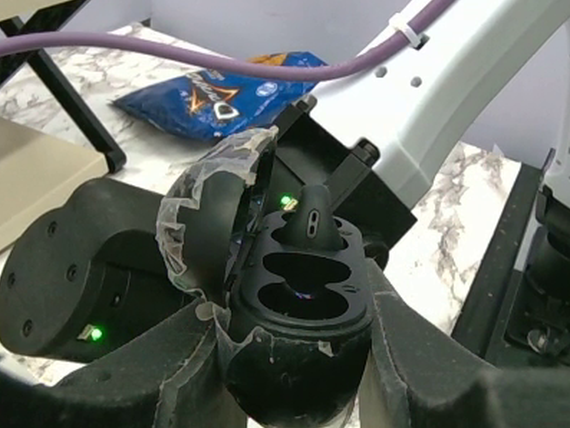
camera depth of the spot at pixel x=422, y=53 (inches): 9.8
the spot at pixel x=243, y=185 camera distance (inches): 3.3
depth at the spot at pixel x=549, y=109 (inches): 30.3
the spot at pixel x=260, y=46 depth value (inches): 38.0
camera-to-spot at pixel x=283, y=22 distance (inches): 36.2
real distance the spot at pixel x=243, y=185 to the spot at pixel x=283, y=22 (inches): 35.1
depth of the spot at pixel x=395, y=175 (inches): 9.8
